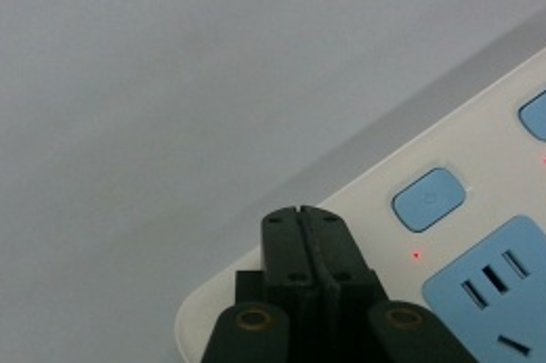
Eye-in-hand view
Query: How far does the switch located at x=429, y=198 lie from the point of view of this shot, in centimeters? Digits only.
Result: 11.8
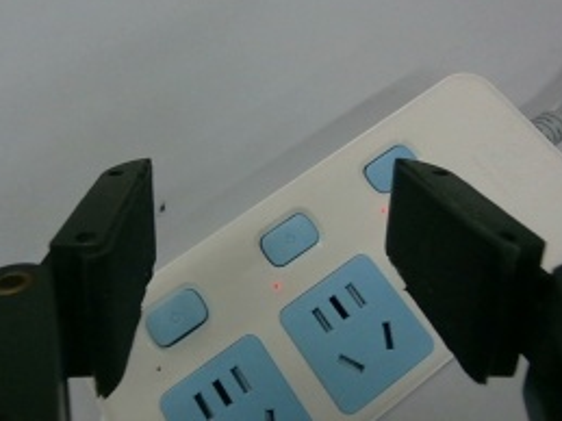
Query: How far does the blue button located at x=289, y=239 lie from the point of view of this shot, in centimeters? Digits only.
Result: 15.0
